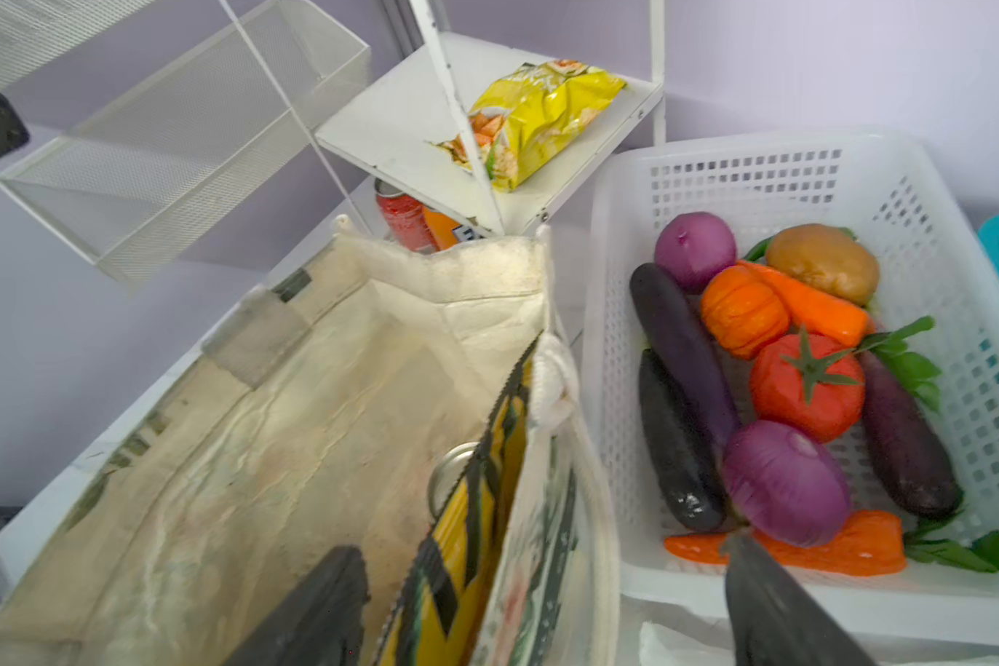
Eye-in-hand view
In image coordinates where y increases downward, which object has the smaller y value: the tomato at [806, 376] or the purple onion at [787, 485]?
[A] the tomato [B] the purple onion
A
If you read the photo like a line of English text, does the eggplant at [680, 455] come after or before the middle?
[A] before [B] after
B
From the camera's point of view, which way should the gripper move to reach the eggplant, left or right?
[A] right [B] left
A
